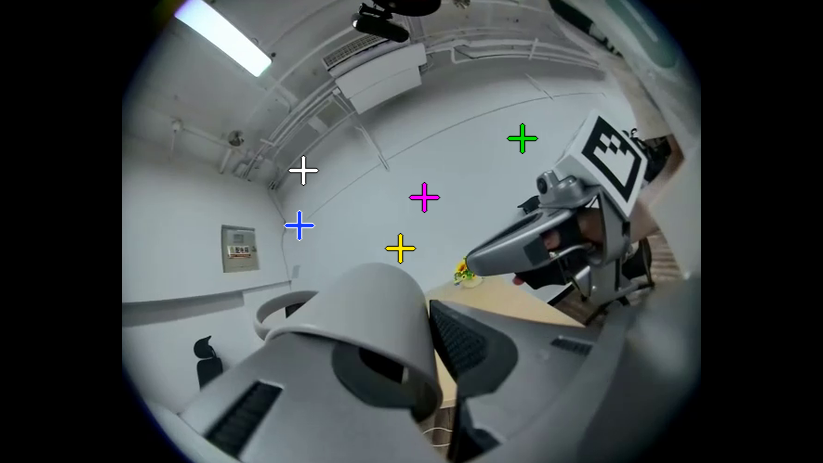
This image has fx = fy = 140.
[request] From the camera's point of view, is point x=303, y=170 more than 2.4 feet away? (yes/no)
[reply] Yes
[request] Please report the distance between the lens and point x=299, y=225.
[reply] 5.4 feet
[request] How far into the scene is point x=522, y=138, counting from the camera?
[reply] 3.5 feet
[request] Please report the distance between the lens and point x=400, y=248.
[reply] 4.3 feet
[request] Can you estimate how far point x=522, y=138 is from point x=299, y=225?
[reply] 9.4 feet
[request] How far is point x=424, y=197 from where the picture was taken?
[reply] 4.2 feet
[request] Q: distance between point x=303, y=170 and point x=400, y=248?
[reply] 6.0 feet
